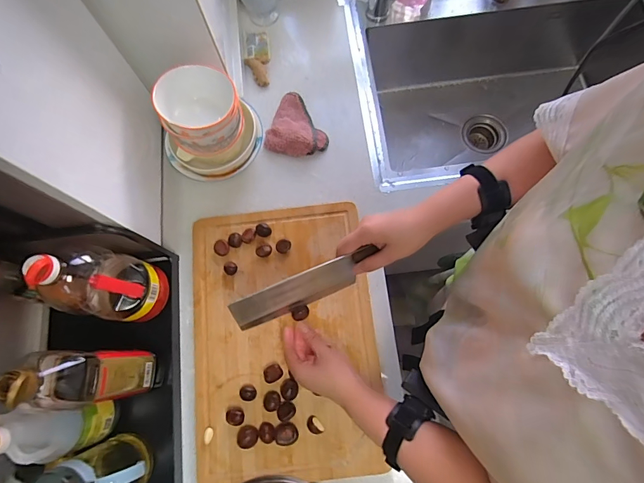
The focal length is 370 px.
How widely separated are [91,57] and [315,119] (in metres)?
0.381

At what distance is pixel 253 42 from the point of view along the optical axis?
806 mm

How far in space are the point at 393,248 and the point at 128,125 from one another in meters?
0.484

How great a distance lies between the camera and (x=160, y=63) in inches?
25.11

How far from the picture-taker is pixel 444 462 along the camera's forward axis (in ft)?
1.311

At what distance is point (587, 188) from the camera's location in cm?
29.4

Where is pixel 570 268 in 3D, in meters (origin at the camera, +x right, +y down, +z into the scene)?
(0.189, 0.020, 0.285)

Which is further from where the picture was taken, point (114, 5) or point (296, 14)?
point (296, 14)

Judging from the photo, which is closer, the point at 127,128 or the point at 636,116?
the point at 636,116

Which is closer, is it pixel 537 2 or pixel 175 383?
pixel 175 383

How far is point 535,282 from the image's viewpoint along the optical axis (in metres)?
0.305

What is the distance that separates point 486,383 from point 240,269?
434 mm

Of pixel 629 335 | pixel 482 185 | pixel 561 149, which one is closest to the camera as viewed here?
pixel 629 335

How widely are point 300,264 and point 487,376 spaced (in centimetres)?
35.7

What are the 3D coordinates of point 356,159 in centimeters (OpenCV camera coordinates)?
(6.6, -15.7, 71.7)

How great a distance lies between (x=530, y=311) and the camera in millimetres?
309

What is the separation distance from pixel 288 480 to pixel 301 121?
617mm

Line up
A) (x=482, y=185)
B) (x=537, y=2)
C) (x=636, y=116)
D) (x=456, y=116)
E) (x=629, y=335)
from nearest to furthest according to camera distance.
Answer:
(x=629, y=335) → (x=636, y=116) → (x=482, y=185) → (x=537, y=2) → (x=456, y=116)

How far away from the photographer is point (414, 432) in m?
0.432

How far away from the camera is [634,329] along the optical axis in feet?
0.725

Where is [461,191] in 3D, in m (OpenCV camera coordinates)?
(0.168, -0.061, 0.453)

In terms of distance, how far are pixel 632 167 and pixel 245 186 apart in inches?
22.80

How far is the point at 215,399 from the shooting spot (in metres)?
0.598
